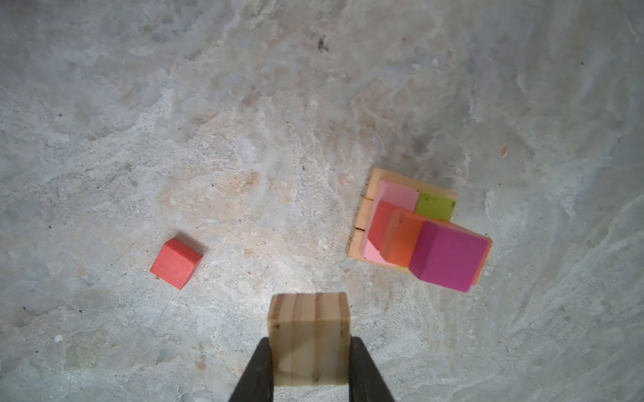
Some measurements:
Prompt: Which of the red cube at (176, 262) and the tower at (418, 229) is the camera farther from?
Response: the red cube

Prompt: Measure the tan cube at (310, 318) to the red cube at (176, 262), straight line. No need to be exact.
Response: 7 inches

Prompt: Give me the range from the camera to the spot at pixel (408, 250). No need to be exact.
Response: 6 inches

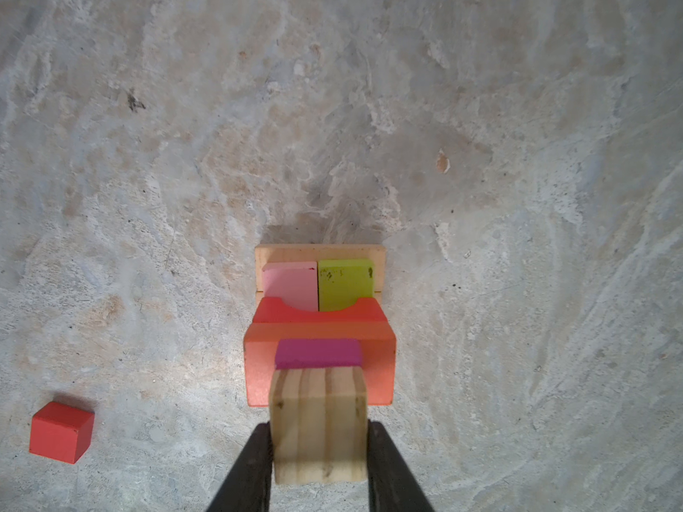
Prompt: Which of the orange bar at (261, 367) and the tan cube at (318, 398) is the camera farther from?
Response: the orange bar

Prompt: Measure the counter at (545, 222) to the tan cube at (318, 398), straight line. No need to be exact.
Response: 7 inches

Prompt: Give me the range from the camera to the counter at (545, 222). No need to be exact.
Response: 7 inches

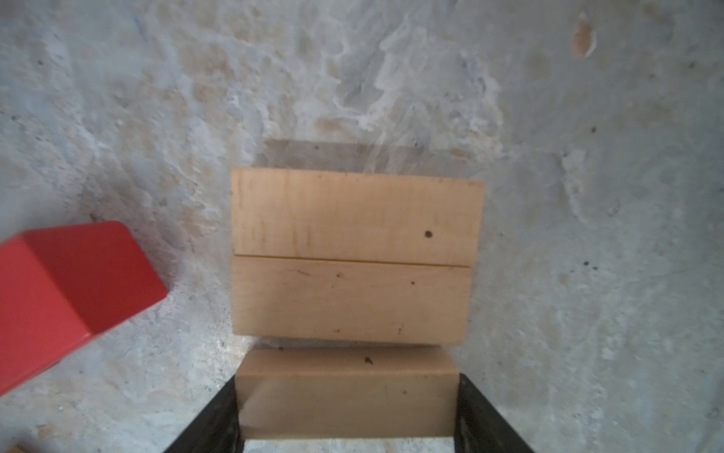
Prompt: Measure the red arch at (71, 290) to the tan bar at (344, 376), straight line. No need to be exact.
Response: 3 inches

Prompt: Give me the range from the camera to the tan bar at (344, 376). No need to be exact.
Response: 3 inches

